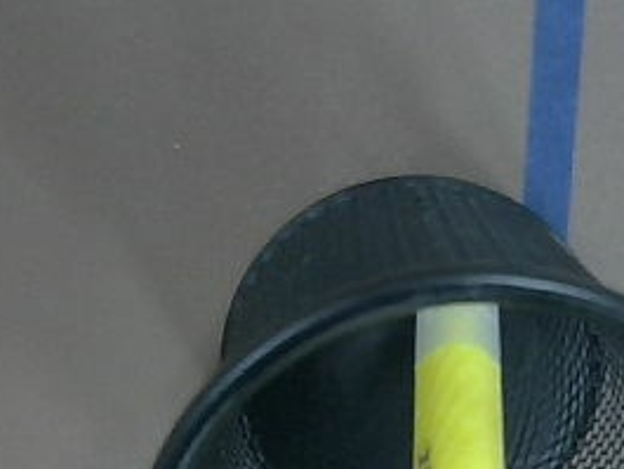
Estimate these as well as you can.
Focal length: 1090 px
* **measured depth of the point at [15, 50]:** 22.1 cm
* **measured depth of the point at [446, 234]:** 18.0 cm
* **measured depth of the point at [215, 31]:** 22.0 cm
